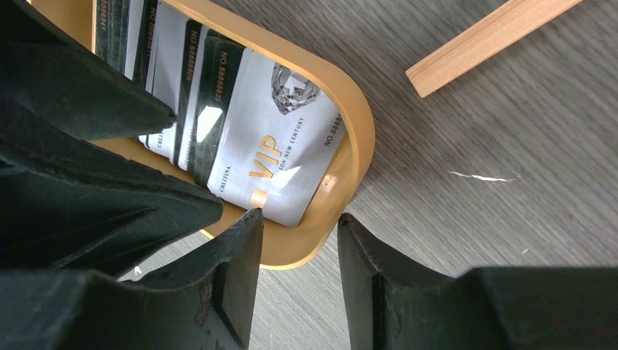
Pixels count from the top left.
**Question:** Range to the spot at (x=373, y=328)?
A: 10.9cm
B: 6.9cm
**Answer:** B

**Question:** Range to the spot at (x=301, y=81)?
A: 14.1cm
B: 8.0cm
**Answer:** A

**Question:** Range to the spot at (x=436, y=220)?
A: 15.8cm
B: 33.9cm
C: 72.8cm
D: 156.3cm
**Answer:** A

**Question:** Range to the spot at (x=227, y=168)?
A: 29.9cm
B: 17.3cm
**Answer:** B

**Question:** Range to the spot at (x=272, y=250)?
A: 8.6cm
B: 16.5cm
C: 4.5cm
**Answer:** B

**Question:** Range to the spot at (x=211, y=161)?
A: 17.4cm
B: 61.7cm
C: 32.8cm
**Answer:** A

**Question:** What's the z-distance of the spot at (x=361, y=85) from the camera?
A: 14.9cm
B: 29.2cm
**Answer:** A

